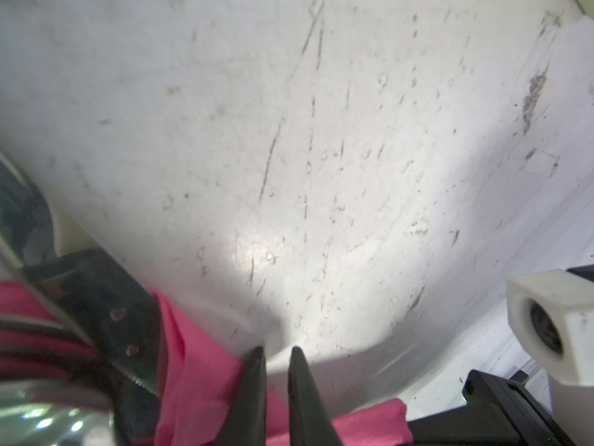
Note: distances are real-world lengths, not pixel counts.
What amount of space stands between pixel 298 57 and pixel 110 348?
86mm

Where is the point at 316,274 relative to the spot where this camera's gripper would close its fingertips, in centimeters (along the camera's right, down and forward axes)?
(1.5, -3.1, 0.2)

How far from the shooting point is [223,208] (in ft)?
0.224

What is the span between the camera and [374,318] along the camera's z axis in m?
0.128

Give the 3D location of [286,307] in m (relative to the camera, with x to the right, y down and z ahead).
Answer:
(-0.004, 0.030, 0.094)

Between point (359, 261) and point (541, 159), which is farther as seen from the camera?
point (541, 159)

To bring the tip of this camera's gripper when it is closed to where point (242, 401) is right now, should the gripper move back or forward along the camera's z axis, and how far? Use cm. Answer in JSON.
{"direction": "back", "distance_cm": 2.6}

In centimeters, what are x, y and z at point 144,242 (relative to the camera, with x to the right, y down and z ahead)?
(-3.9, 0.5, 6.1)

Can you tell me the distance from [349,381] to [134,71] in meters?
0.154

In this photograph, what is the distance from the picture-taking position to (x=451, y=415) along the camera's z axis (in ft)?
0.434

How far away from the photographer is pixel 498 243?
172mm

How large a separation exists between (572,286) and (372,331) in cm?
7.6

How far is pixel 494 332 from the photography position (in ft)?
0.788

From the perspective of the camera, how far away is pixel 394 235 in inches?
4.41

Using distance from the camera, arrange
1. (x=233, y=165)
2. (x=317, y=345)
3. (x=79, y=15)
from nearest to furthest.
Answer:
(x=79, y=15), (x=233, y=165), (x=317, y=345)

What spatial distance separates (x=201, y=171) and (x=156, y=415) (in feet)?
0.236

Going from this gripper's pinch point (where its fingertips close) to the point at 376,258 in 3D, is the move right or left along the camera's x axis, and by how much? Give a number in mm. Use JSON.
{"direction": "right", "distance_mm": 42}

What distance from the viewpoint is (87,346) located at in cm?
6.0

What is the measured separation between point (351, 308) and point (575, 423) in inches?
4.32

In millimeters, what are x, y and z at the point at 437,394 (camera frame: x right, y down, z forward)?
(117, 134, 220)

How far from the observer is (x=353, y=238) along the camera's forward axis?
3.91 inches

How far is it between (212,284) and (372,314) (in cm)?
8.5

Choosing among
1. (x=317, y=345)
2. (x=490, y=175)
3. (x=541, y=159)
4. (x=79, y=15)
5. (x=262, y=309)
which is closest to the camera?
(x=79, y=15)

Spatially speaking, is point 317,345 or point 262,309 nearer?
point 262,309

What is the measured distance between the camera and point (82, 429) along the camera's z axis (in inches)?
2.48

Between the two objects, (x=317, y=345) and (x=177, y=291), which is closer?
(x=177, y=291)

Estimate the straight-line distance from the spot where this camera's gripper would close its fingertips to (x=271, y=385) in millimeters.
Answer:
19
